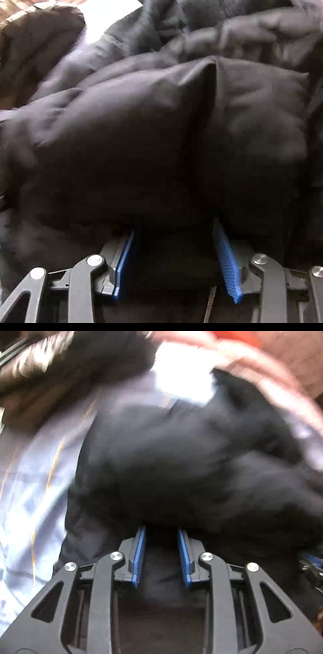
distance from camera to the black puffer jacket @ column 215, row 125: 3.0 in.
camera range to the point at column 24, row 241: 4.0 in.
nearer the camera, the point at column 28, row 226 or the point at column 174, row 115: The point at column 174, row 115.
range to the point at column 162, row 201: 3.5 in.
